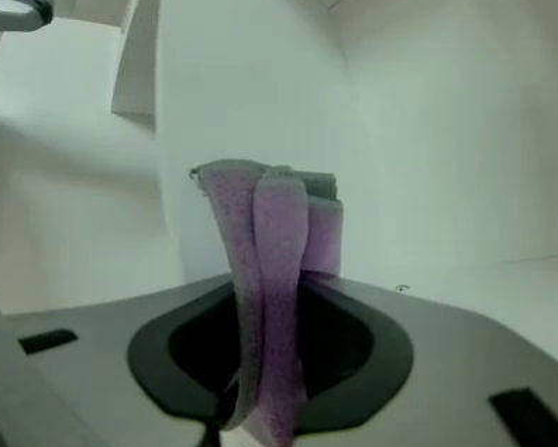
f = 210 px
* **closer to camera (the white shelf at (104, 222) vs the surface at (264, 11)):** The surface at (264, 11)
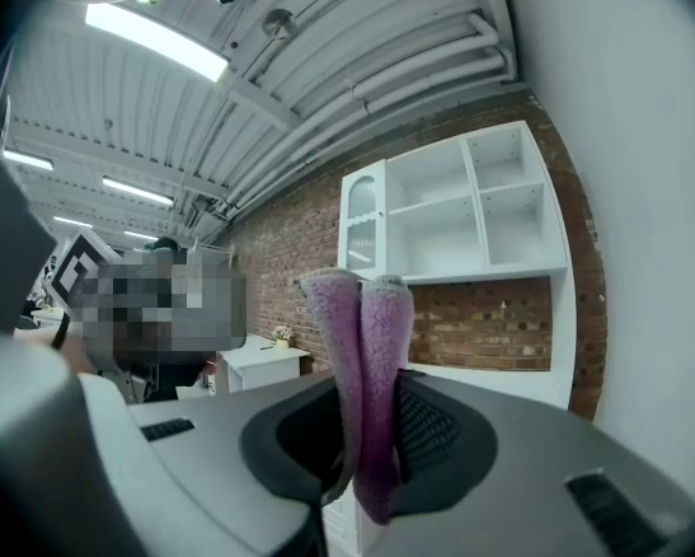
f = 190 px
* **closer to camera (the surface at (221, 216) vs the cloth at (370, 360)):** The cloth at (370, 360)
